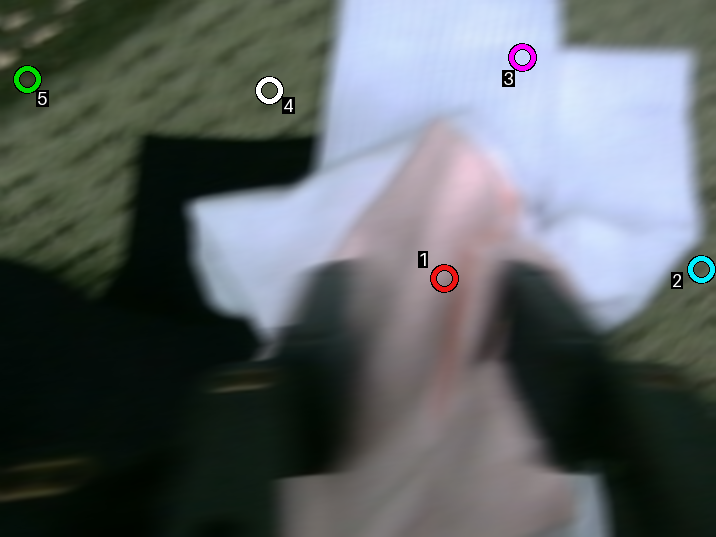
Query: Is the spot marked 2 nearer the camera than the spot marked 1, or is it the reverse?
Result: the spot marked 1
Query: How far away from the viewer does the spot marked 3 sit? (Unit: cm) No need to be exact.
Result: 15cm
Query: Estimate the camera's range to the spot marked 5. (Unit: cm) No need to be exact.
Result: 15cm
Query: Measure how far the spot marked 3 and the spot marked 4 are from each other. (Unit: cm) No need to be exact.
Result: 8cm
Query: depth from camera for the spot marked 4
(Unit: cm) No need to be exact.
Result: 16cm
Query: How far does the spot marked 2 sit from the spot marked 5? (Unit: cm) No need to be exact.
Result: 23cm
